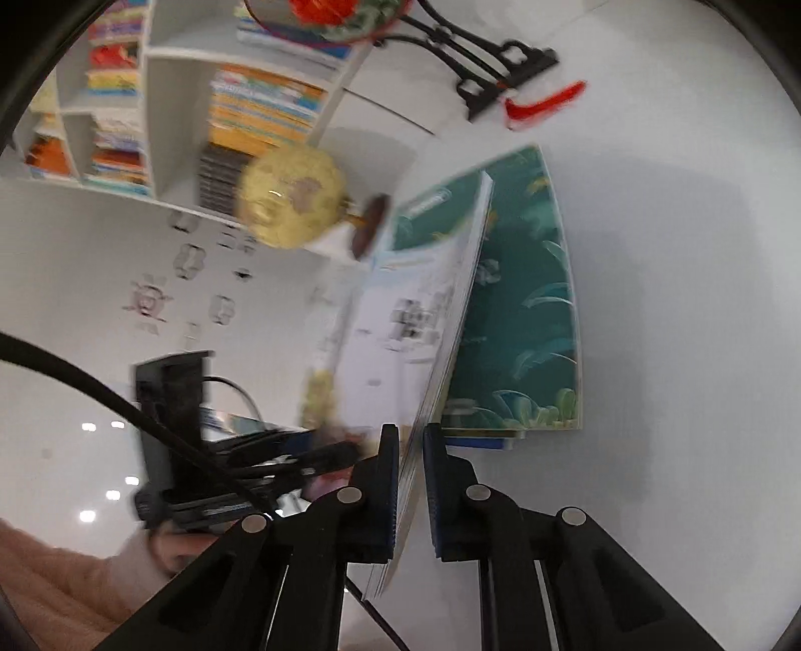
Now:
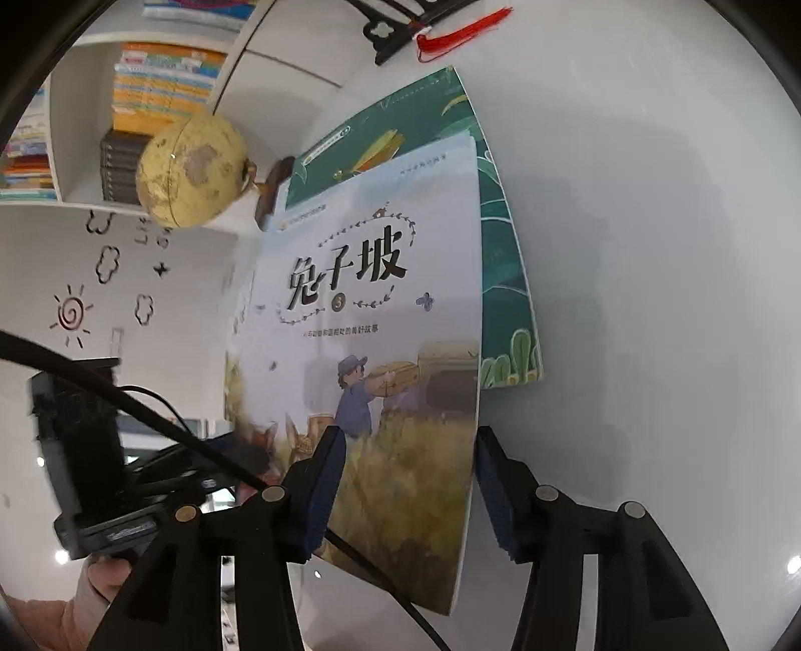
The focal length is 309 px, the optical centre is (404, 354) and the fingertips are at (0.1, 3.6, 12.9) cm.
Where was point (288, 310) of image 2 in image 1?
[392, 340]
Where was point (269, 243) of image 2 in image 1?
[374, 279]
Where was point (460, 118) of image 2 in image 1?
[543, 203]
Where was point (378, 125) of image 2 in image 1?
[475, 195]
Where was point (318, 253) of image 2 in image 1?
[422, 297]
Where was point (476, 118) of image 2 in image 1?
[551, 201]
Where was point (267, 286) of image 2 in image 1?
[373, 316]
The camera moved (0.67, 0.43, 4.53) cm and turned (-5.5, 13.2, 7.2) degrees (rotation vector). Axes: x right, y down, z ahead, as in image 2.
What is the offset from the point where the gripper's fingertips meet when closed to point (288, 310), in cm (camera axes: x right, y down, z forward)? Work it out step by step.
Match in image 1: (392, 340)
Lens distortion: too large to triangulate
Estimated depth ≈ 17.9 cm
Right of the camera ≈ -7.2 cm
Down from the camera ≈ -2.7 cm
Offset = (right, down, depth) - fingertips = (-7.2, -2.7, 17.9) - (0.1, 3.6, 12.9) = (-7.3, -6.3, 5.0) cm
Between the fingers? no
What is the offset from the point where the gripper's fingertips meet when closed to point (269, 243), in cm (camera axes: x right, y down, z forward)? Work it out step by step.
Match in image 1: (374, 279)
Lens distortion: too large to triangulate
Estimated depth ≈ 21.7 cm
Right of the camera ≈ -10.8 cm
Down from the camera ≈ -8.8 cm
Offset = (right, down, depth) - fingertips = (-10.8, -8.8, 21.7) - (0.1, 3.6, 12.9) = (-10.9, -12.4, 8.8) cm
Between the fingers? no
